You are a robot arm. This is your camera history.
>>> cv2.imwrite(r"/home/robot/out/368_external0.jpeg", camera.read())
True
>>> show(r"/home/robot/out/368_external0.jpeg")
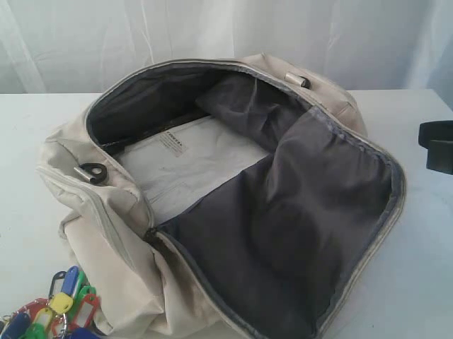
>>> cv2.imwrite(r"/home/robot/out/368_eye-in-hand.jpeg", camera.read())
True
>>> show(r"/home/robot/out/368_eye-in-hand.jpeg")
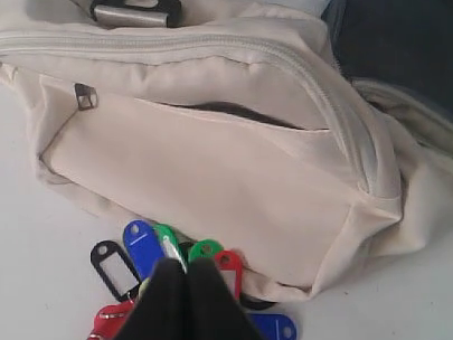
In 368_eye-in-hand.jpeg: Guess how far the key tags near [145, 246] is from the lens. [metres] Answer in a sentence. It's roughly 0.357m from the lens.
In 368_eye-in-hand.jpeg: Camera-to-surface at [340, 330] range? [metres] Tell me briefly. Close to 0.361m.
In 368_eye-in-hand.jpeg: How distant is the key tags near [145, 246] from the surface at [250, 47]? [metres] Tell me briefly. approx 0.168m
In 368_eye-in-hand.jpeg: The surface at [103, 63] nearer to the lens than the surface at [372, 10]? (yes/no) Yes.
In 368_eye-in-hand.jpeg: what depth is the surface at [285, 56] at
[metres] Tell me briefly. 0.240m, roughly.
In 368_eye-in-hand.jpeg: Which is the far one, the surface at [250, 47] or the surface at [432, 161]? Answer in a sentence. The more distant is the surface at [432, 161].
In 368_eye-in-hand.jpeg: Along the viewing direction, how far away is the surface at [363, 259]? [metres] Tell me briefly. Estimated at 0.361m.
